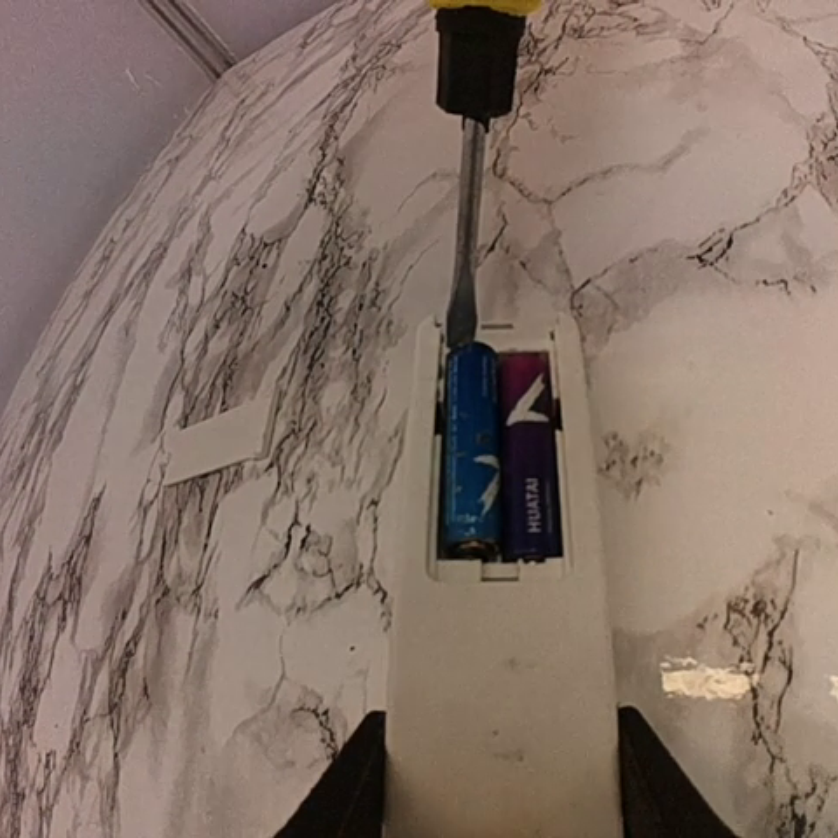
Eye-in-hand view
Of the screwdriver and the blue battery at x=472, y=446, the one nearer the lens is the screwdriver.
